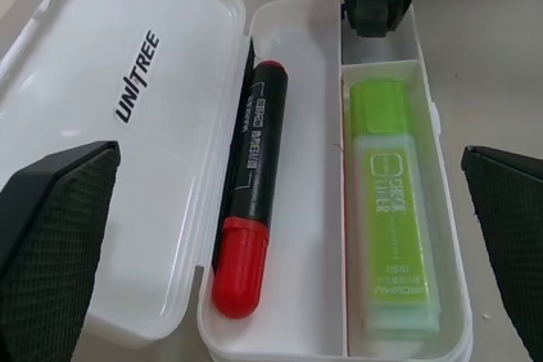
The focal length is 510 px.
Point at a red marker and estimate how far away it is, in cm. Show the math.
Pixel: (247, 229)
Endpoints: (232, 186), (272, 193)
Span in pixels = √((272 − 232)² + (193 − 186)²) = 41 px
Real span ≈ 1.6 cm
Distance from the camera = focal length × real span ÷ span in pixels = 510 × 1.6 ÷ 41 = 19.9 cm
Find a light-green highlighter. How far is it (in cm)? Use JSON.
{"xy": [397, 277], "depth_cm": 17.8}
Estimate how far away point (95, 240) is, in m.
0.087
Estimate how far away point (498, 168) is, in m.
0.088
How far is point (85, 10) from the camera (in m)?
0.185
